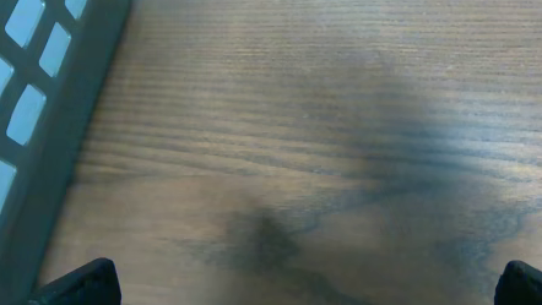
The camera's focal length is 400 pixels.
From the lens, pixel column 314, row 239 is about 7.1 inches away.
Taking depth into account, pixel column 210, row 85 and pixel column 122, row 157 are 2.4 inches apart.
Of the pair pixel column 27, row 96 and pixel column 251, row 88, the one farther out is pixel column 251, row 88.
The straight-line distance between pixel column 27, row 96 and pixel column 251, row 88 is 4.1 inches.
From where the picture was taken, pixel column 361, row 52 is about 8.5 inches away.
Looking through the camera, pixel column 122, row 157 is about 8.6 inches away.
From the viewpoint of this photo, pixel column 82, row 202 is 8.4 inches away.
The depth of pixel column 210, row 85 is 9.0 inches.
